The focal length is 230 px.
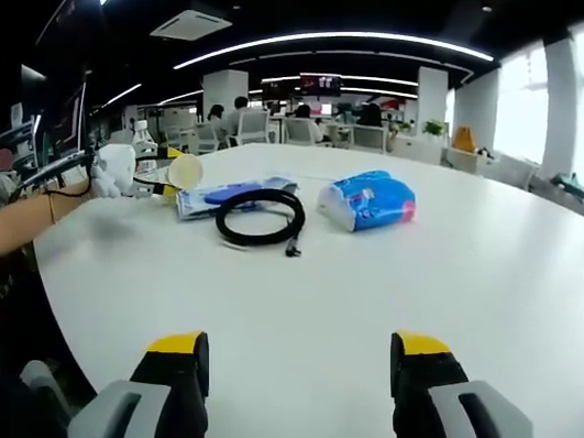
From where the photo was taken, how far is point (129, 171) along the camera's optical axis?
27.7cm

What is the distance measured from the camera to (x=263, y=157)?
2.710 ft

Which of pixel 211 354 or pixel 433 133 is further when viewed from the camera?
pixel 433 133

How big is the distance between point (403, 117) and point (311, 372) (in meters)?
5.677

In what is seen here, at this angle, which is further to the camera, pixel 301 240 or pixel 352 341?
pixel 301 240

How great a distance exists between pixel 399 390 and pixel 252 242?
23.2cm

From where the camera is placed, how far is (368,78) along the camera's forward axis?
460.2 centimetres

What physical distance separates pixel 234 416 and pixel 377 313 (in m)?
0.141

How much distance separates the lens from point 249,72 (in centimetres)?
495.3

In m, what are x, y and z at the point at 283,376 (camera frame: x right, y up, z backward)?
(-0.006, -0.104, -0.129)

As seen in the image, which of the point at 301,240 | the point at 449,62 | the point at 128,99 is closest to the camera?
the point at 301,240

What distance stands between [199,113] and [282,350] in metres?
5.994

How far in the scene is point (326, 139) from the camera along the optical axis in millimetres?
3310

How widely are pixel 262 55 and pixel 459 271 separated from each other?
5673 mm

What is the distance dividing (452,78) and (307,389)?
238.33 inches

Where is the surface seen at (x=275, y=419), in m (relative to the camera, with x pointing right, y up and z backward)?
(-0.010, -0.118, -0.099)

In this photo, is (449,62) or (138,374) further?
(449,62)

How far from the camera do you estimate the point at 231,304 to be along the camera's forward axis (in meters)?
0.192

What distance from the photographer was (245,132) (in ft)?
10.145

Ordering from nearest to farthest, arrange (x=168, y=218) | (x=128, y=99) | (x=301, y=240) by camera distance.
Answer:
(x=301, y=240)
(x=168, y=218)
(x=128, y=99)

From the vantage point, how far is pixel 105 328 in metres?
0.144

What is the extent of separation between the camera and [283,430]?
0.092m

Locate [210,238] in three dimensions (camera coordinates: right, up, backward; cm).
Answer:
(-10.9, -2.5, -29.9)
